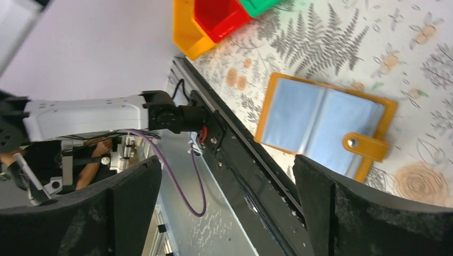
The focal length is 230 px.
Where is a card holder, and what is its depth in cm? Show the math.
Position in the image: (325, 122)
Endpoints: (262, 111), (388, 144)
Apparent span = √((388 - 262)² + (144 - 111)²) = 130 px
Physical span ≈ 15.2 cm
Distance from the camera = focal length × physical span / apparent span = 230 × 15.2 / 130 = 26.9 cm
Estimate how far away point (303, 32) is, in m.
0.330
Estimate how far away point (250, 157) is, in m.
0.423
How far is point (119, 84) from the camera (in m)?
0.735
